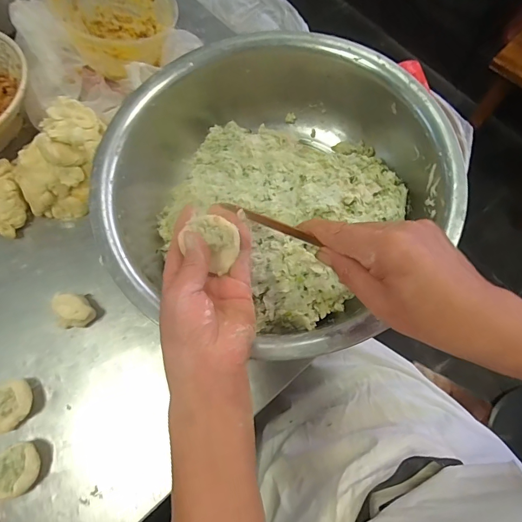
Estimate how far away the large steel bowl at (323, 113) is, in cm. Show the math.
Edges: (89, 193), (468, 193)
Real size ~ 46.0 cm
Size in pixels = 468 - 89 = 379 px
Focal length ~ 370 px
Distance = focal length * real size / size in pixels = 370 * 46.0 / 379 = 44.9 cm
